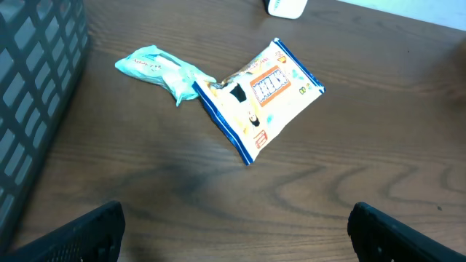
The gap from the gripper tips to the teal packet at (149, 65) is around 0.299 metres.
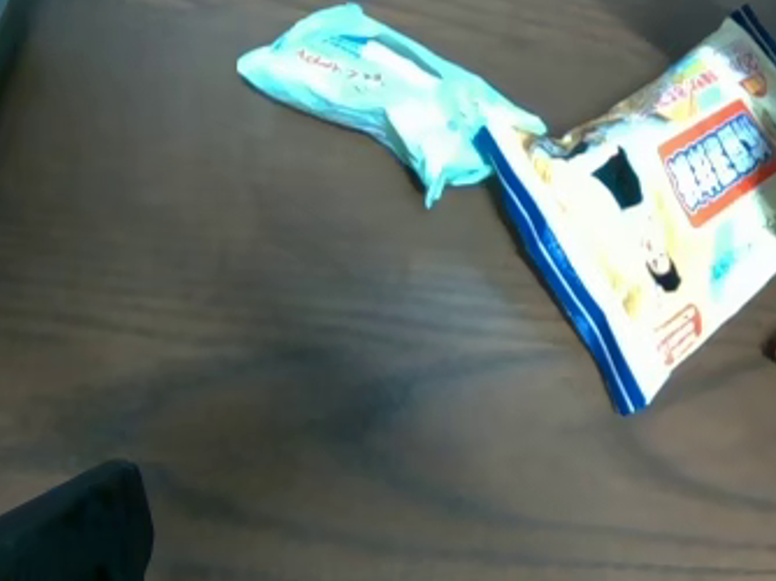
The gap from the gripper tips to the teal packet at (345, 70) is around 0.277 metres.
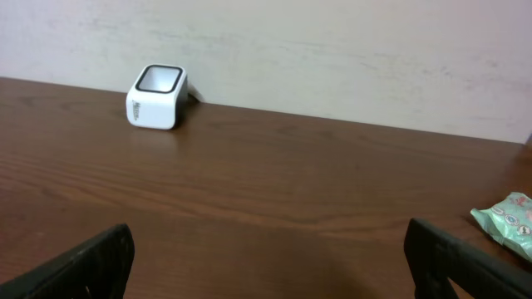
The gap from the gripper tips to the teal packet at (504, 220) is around 0.368 metres.
